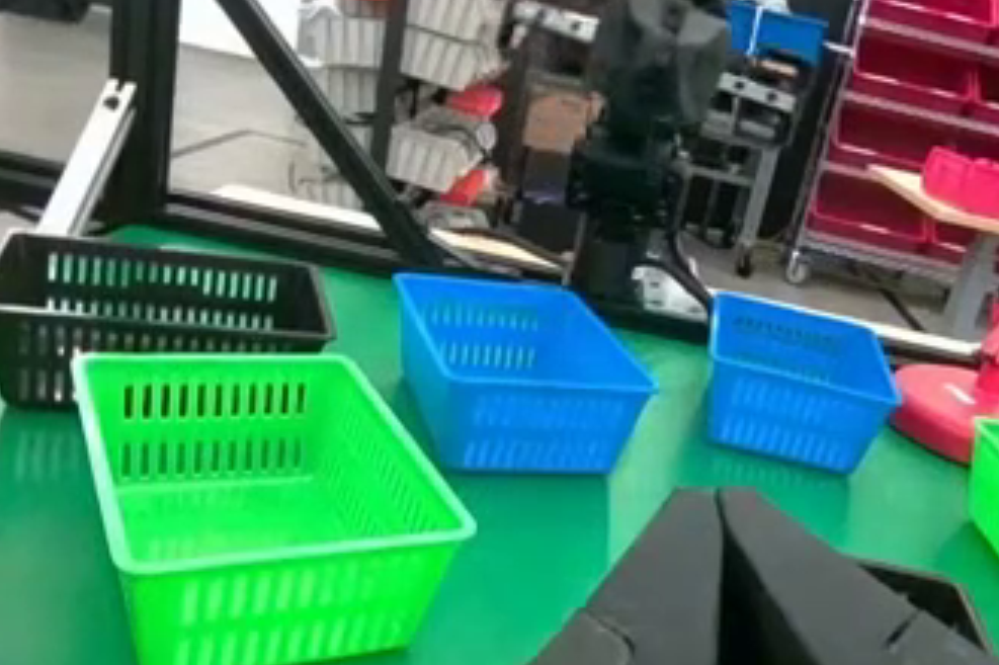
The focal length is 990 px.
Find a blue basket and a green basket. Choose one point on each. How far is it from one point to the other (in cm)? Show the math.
Blue basket: pixel (803, 399), depth ≈ 56.1 cm
Green basket: pixel (256, 596), depth ≈ 30.2 cm
Difference in the image plane ≈ 22.3 cm
Depth difference = 56.1 - 30.2 = 25.9 cm
Total distance = √(difference in the image plane² + depth difference²) = √(22.3² + 25.9²) = 34.2 cm
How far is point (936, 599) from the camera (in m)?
0.373
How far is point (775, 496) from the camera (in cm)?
53.8
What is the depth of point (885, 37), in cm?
413.1
